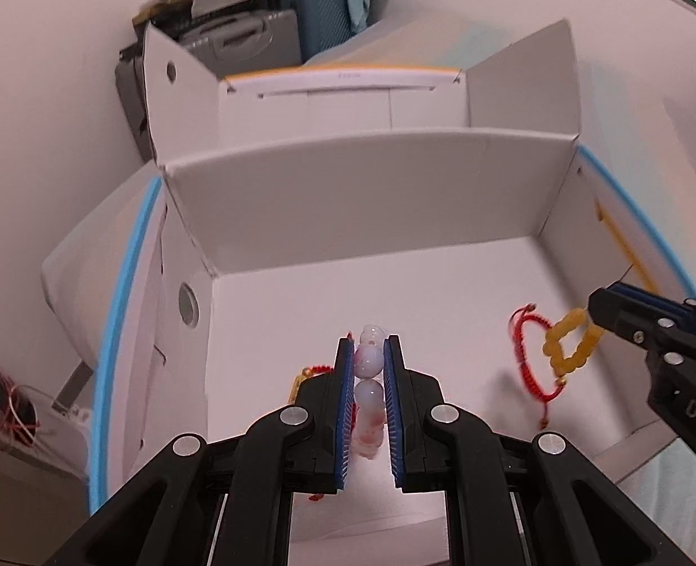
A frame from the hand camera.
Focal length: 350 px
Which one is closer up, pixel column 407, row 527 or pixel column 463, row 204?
Pixel column 407, row 527 is closest.
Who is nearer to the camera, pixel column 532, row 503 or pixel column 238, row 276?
Pixel column 532, row 503 sits closer.
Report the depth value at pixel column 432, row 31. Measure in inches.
Around 32.9 inches.
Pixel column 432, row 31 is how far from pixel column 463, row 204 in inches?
I get 36.0 inches.
